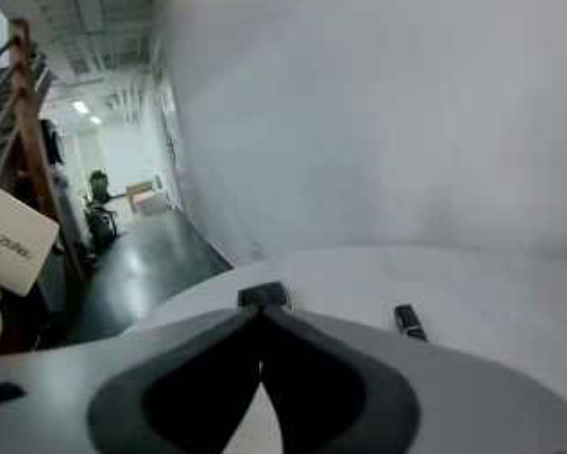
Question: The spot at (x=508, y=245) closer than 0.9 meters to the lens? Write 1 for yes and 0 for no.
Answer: 1

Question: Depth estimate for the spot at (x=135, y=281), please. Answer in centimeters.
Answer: 208 centimeters

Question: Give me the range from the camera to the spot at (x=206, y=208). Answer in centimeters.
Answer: 210 centimeters

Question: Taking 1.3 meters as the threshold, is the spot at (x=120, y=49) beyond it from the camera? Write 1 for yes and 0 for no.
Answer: 1

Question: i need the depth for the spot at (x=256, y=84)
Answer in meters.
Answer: 0.84 meters

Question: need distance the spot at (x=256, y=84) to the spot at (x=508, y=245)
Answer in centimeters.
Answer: 84 centimeters

